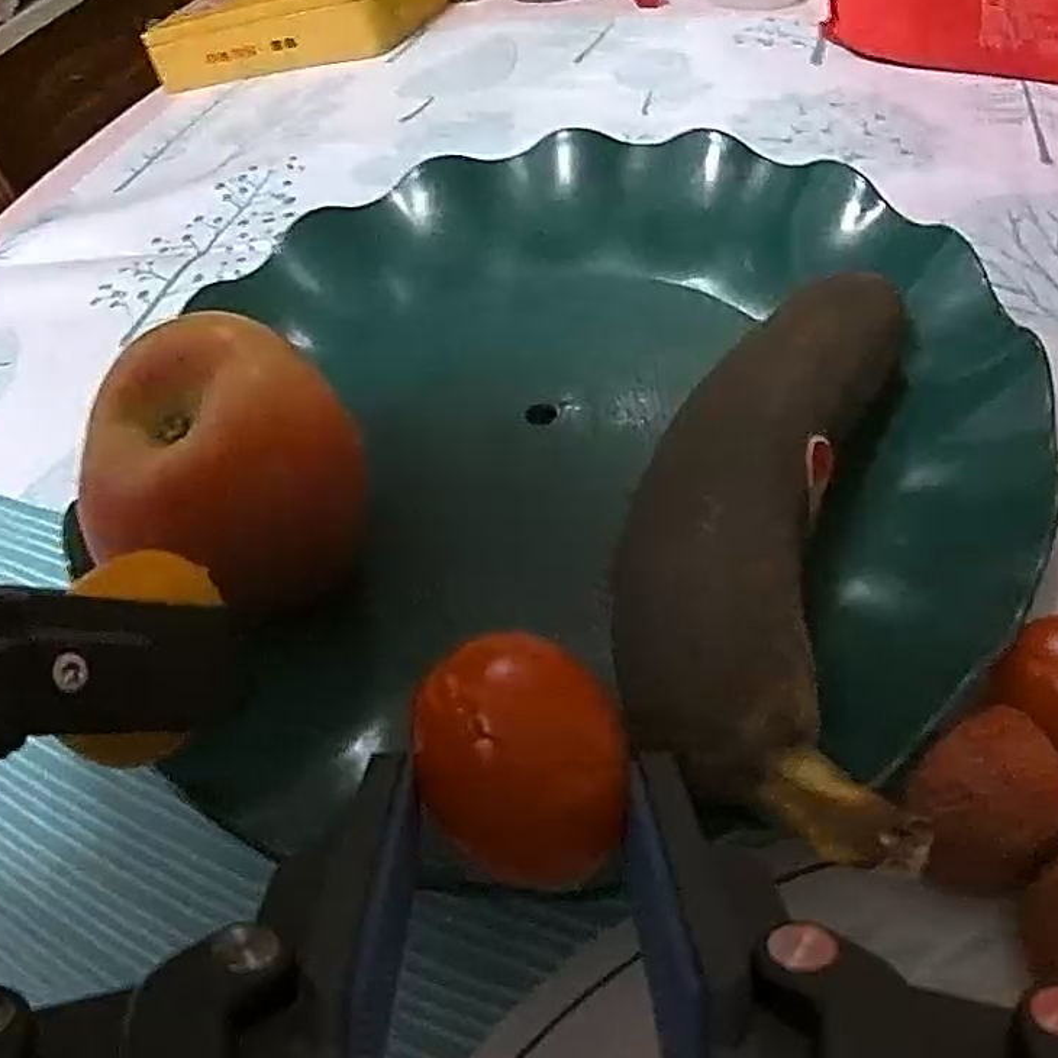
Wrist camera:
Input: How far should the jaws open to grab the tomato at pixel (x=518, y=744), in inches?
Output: About 1.2 in.
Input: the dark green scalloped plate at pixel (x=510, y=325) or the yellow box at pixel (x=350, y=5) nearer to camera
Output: Pretty sure it's the dark green scalloped plate.
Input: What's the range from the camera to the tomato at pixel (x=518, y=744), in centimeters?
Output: It's roughly 11.4 cm from the lens.
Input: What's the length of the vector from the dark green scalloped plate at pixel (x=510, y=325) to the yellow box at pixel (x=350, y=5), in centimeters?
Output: It comes to 31.9 cm.
